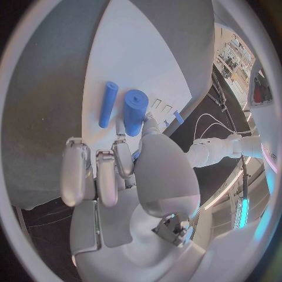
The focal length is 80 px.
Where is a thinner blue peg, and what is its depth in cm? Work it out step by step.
Position in the image: (108, 105)
Opposite edges: (103, 128), (113, 82)
Apparent span = √((113 - 103)² + (128 - 82)²) = 47 px
Actual span ≈ 4.9 cm
Depth = focal length × actual span / apparent span = 80 × 4.9 / 47 = 8.3 cm
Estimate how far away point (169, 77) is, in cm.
12.3
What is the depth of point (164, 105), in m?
0.156
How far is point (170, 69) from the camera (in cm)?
11.0
